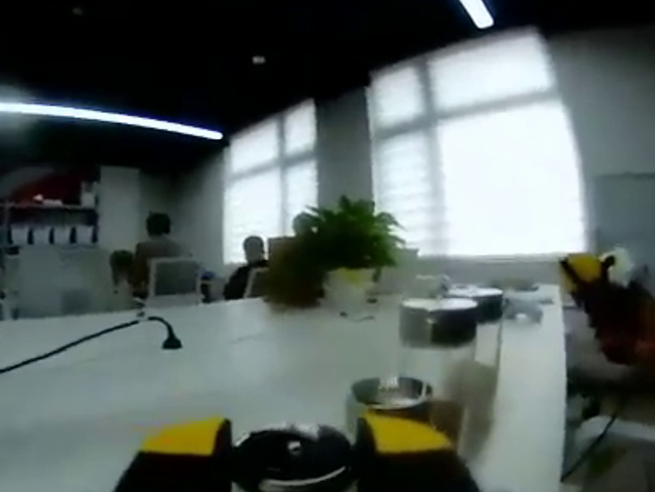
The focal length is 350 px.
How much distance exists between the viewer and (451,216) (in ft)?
8.43

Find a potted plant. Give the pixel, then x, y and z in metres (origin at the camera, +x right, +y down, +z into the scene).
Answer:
(329, 246), at (0.006, 0.000, 1.143)

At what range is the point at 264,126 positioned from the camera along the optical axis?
4.09 metres

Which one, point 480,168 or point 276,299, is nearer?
point 276,299

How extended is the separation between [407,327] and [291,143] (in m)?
3.77

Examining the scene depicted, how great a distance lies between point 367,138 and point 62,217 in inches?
168.75

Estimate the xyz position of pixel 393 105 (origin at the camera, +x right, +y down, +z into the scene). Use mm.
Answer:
(612, -1269, 2911)

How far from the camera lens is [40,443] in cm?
18.3

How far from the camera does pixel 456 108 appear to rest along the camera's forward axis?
8.293ft

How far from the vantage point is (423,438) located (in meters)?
0.09

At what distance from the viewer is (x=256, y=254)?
114.94 inches

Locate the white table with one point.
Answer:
(5, 419)

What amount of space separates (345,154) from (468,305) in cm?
318.2

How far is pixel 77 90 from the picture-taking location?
2836mm

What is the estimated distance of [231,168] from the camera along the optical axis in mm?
4489

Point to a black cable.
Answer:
(20,365)

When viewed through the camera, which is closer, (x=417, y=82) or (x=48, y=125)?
(x=417, y=82)

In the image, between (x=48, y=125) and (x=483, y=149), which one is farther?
(x=48, y=125)

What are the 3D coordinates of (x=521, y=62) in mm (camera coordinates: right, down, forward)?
(1543, -1448, 2126)

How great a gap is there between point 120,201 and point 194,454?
5.61 metres
